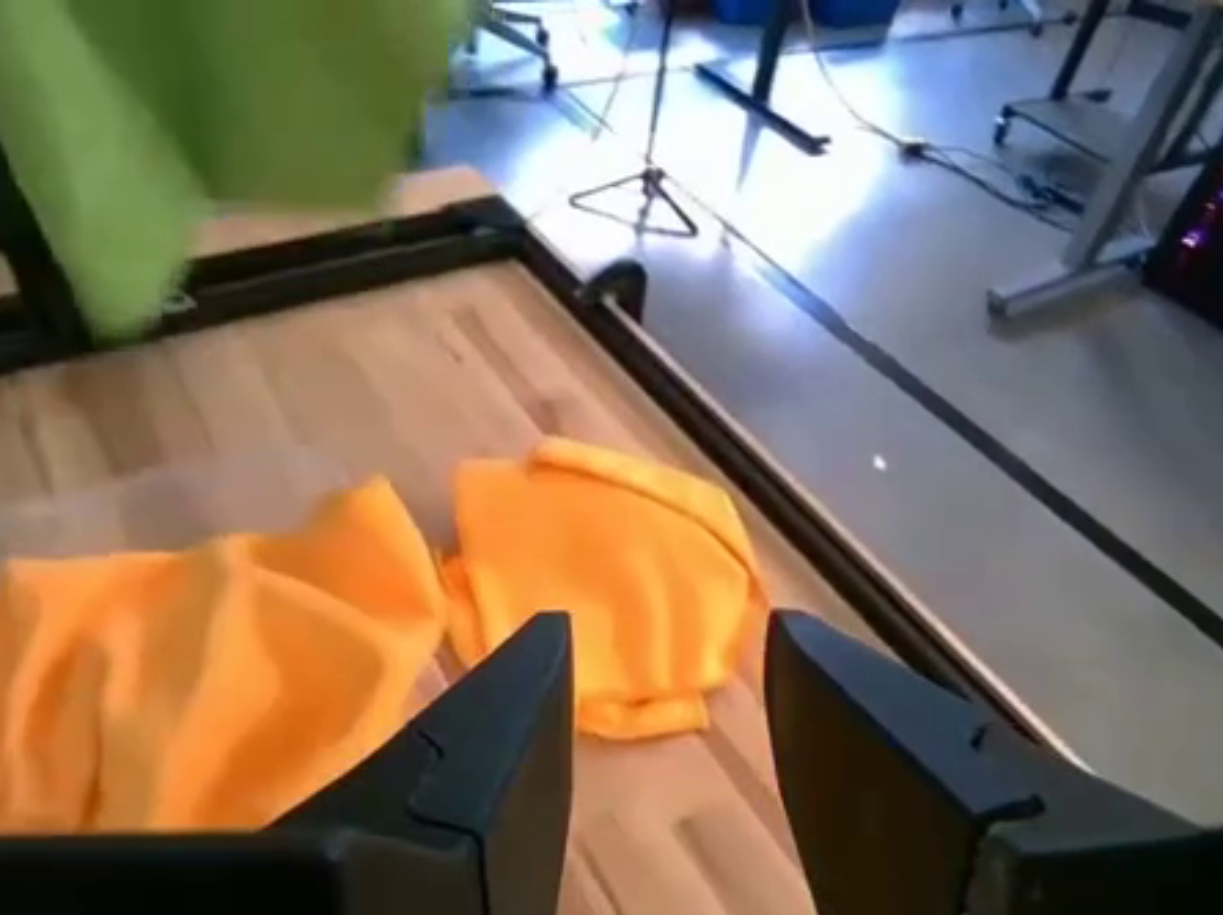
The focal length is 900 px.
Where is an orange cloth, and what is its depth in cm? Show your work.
Position in the image: (600, 537)
Endpoints: (460, 549), (744, 635)
Span in pixels = √((744 − 460)² + (635 − 549)²) = 297 px
True span ≈ 17.4 cm
Depth = focal length × true span ÷ span in pixels = 900 × 17.4 ÷ 297 = 52.7 cm
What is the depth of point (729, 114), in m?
3.40
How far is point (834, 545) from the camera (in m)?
0.59
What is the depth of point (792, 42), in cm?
397.0
